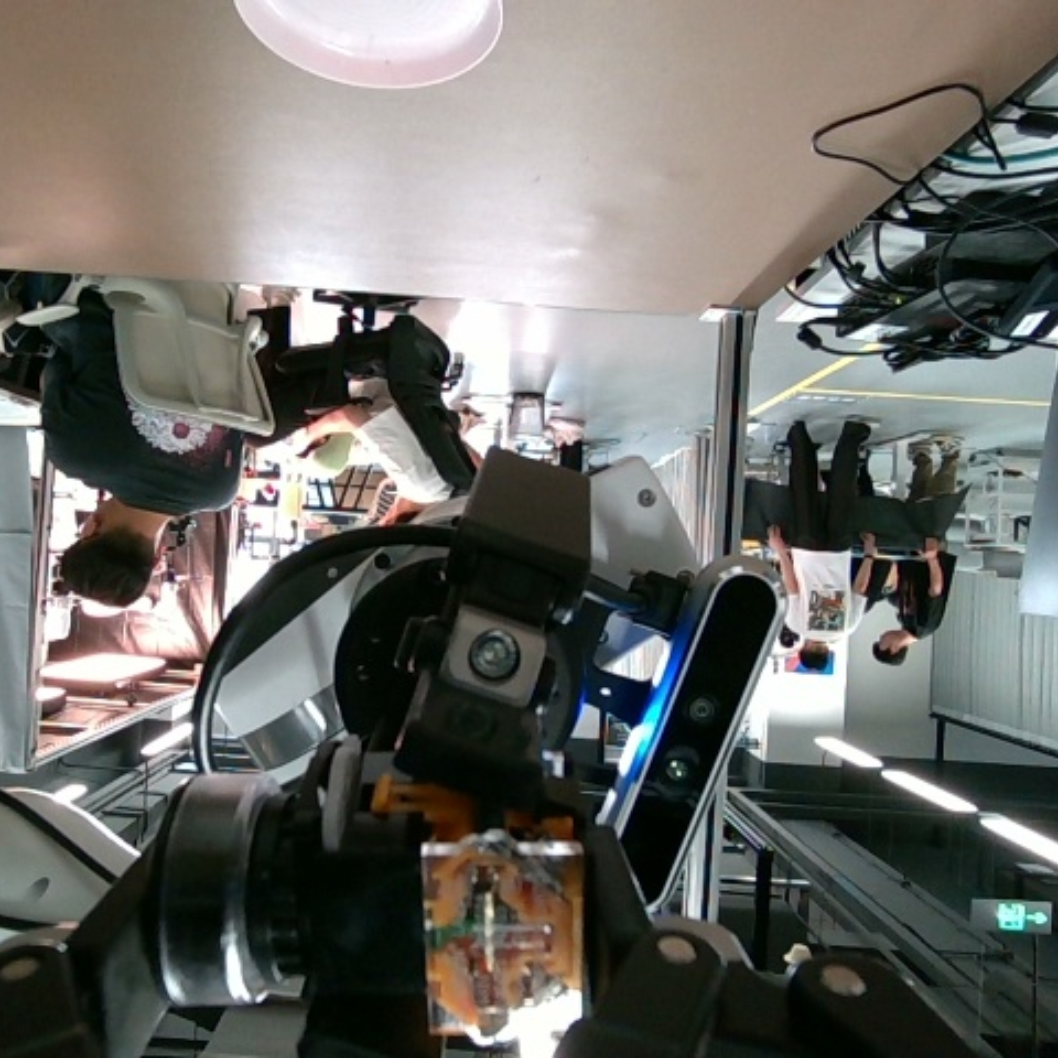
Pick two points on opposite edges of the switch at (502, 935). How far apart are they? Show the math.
Physical span ~ 2.3 cm
Opposite edges: (426, 935), (583, 935)
Span in the image = 583 - 426 = 157 px
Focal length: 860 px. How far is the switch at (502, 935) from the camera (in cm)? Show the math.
Distance from the camera = focal length * physical span / span in the image = 860 * 2.3 / 157 = 12.6 cm
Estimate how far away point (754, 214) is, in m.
0.93
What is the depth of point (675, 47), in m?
0.64
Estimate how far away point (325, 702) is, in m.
0.32
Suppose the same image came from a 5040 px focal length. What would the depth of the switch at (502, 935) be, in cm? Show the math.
Distance from the camera = focal length * physical span / span in the image = 5040 * 2.3 / 157 = 73.8 cm
